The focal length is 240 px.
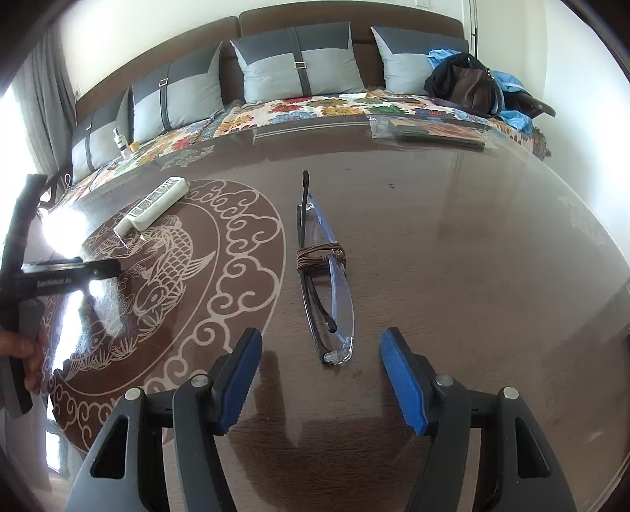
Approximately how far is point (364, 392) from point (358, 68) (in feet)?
4.385

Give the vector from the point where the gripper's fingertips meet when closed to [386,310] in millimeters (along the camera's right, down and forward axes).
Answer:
(39, -13, 9)

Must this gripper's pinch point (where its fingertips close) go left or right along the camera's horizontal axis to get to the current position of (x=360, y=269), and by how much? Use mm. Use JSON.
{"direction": "right", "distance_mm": 26}

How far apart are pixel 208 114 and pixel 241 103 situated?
17.0 centimetres

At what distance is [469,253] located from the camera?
0.159 meters

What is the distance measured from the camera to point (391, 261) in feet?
0.530

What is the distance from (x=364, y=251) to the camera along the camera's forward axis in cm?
16.9

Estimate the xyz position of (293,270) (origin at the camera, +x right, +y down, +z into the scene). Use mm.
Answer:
(-17, 1, 164)

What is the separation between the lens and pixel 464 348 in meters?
0.116

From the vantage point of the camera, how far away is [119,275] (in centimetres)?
18.2

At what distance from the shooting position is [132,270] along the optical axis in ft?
0.604

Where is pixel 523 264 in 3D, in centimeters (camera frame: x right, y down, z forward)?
(16.7, -0.5, 14.6)

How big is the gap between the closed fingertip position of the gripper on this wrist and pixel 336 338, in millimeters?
9

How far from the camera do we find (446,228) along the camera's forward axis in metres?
0.177

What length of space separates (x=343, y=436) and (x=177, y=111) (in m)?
1.312

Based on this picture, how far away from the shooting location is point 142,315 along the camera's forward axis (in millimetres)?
150

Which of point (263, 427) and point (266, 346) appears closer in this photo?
point (263, 427)

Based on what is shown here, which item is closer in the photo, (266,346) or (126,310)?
(266,346)

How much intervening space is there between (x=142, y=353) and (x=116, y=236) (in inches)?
7.73

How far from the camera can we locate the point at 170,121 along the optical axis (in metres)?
0.853

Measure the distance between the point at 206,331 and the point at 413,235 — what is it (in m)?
0.162

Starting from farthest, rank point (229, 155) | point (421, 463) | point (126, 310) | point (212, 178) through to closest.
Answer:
point (229, 155) > point (212, 178) > point (126, 310) > point (421, 463)

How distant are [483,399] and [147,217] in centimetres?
31.4

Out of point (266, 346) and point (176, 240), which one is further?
point (176, 240)

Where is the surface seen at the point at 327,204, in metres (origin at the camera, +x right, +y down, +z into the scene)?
(0.007, -0.057, 0.208)

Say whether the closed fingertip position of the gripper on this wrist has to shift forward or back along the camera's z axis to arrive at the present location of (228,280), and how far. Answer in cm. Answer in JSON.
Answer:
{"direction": "forward", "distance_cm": 3.5}

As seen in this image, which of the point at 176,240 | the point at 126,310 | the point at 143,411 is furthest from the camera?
the point at 176,240
